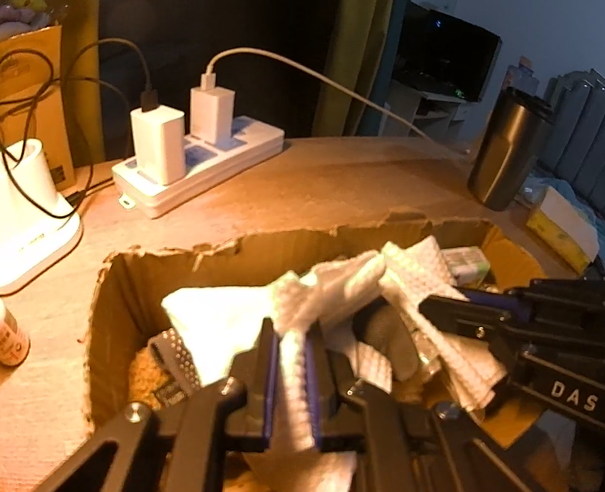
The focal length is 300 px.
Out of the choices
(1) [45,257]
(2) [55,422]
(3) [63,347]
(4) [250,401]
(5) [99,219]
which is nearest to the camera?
(4) [250,401]

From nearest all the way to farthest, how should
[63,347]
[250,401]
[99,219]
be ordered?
1. [250,401]
2. [63,347]
3. [99,219]

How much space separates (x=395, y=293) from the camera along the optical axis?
5.91 inches

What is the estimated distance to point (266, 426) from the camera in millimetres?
67

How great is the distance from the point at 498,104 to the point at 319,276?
36.4 cm

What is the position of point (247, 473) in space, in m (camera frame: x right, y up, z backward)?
(-0.025, -0.109, -0.112)

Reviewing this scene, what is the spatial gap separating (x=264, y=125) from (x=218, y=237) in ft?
0.599

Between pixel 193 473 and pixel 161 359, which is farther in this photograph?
pixel 161 359

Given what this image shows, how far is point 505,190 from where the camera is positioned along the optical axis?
33.8cm

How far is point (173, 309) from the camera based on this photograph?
0.316 ft

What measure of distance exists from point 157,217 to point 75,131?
184mm

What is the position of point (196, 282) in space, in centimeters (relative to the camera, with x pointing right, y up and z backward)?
(-5.1, -1.8, -13.9)

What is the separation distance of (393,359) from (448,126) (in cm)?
167.7

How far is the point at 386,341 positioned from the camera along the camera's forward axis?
0.435 feet

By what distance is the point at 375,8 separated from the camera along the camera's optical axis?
0.663 metres

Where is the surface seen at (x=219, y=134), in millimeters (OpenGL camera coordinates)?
(-85, 115, -286)

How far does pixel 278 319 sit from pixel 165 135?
6.82 inches

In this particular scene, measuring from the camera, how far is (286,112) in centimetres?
90.2

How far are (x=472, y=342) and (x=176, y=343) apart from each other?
0.141 meters

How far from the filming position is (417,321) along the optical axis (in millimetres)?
141

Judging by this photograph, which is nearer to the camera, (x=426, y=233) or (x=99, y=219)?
(x=426, y=233)

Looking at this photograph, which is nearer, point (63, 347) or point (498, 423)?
point (498, 423)

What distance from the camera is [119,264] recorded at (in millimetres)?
115
